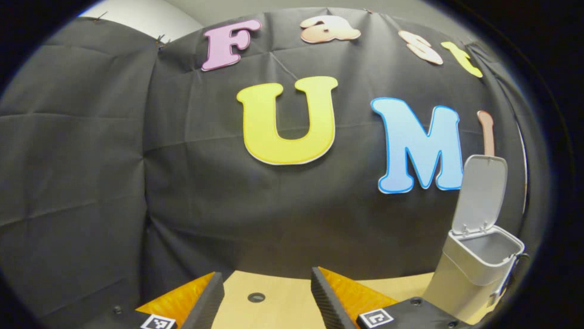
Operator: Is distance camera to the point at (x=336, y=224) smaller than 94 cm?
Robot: Yes.
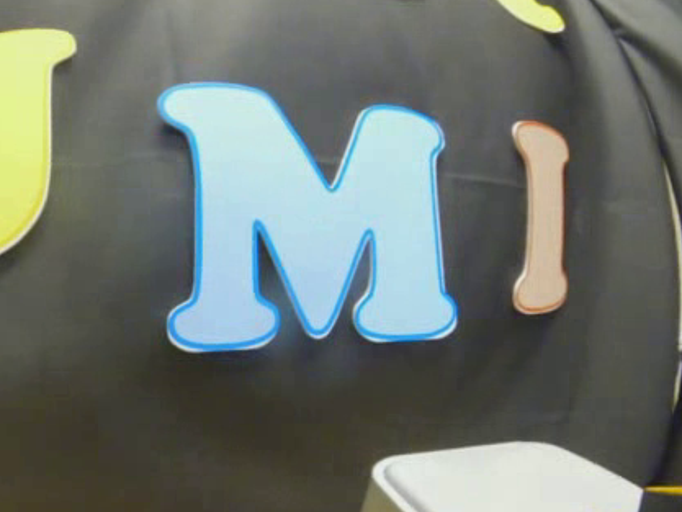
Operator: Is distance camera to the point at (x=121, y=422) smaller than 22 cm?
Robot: No.
